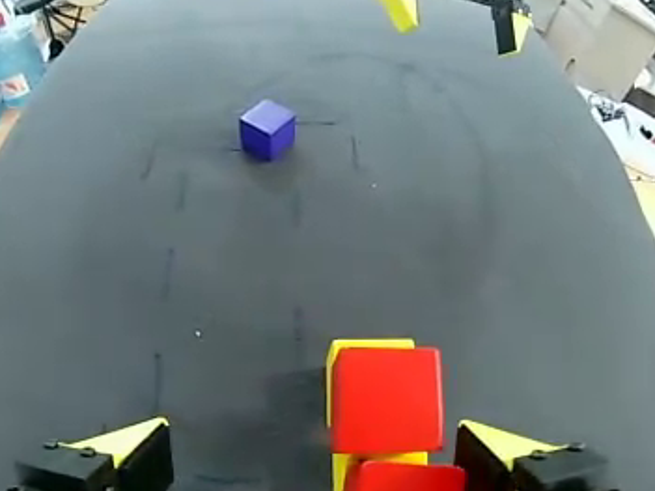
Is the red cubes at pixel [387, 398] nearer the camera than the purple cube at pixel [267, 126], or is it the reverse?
the red cubes
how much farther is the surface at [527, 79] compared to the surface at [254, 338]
20 centimetres
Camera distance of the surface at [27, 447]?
17 centimetres
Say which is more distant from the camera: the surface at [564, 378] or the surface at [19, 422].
the surface at [564, 378]
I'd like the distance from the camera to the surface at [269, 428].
20 centimetres
